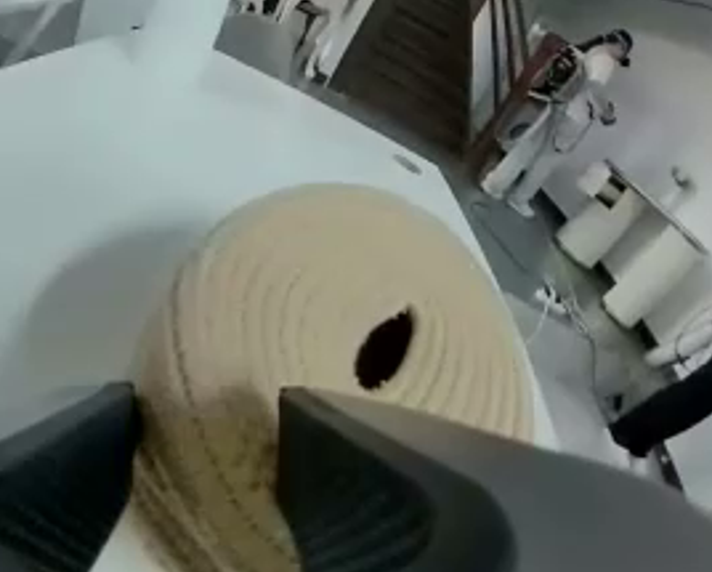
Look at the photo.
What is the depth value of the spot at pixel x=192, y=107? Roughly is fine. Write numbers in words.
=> thirty-nine centimetres
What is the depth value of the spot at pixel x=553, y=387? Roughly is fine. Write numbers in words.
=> two hundred twenty-one centimetres
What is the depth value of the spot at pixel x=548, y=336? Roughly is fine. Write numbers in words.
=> two hundred nineteen centimetres
